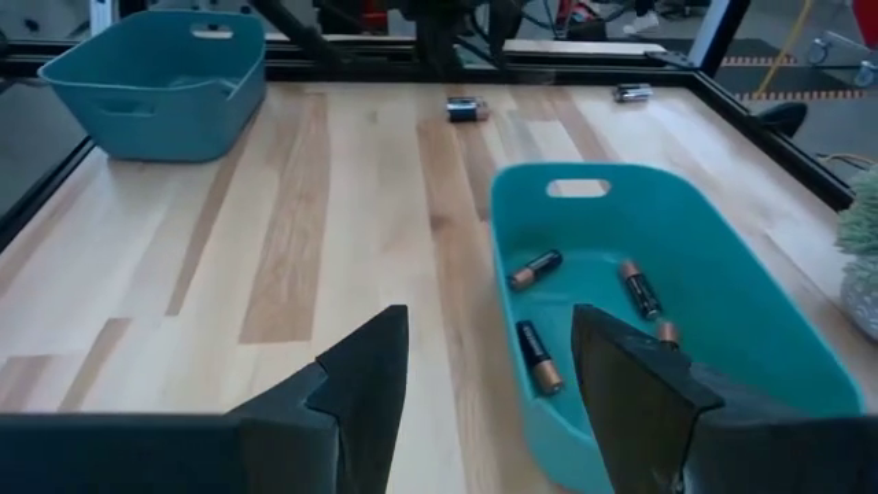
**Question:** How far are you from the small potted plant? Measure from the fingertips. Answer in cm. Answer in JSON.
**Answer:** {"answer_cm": 33.7}

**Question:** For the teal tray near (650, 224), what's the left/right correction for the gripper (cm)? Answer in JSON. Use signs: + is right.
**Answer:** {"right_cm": 14.3}

